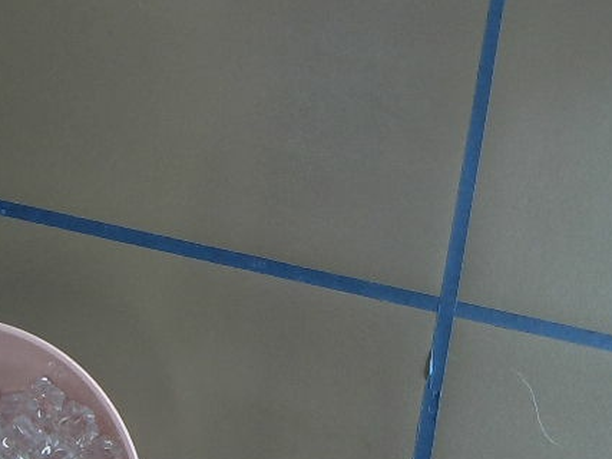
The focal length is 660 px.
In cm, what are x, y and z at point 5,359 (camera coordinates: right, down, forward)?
(-15.6, 6.7, 33.2)

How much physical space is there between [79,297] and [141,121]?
0.410 ft

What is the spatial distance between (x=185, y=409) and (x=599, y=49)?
1.220 feet

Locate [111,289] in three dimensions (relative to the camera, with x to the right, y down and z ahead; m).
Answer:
(-0.122, 0.037, 0.407)

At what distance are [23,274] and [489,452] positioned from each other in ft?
0.997

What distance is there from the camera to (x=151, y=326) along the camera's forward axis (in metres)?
0.402

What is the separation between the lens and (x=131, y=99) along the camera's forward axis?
448 mm

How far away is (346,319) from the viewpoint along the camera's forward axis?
410 mm

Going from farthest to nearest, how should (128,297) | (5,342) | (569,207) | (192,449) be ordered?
(569,207) → (128,297) → (192,449) → (5,342)

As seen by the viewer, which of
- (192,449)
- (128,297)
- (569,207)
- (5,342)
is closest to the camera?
(5,342)

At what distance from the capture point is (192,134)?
442 mm

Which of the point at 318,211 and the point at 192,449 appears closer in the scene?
the point at 192,449

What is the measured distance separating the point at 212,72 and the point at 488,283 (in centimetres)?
23.0

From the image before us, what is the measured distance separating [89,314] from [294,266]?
0.131 metres

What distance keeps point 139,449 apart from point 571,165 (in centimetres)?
32.9

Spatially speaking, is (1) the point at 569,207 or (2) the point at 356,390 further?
(1) the point at 569,207

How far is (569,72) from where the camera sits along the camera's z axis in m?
0.473

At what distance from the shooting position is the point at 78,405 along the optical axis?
0.347 m

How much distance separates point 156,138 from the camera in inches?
17.32

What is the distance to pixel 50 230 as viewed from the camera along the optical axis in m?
0.417

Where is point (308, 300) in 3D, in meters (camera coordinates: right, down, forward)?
(0.002, 0.044, 0.413)

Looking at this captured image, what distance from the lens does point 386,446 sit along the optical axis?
389 mm

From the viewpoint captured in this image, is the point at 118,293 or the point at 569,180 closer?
the point at 118,293
